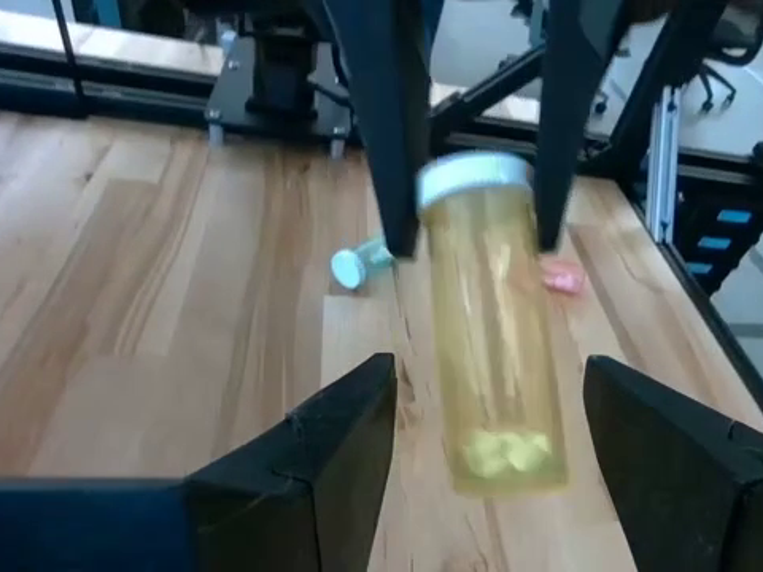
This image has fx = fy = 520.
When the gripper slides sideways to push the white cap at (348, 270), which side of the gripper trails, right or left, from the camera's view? right
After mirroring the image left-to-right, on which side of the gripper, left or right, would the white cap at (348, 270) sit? right
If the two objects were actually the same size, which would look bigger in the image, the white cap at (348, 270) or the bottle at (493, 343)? the bottle
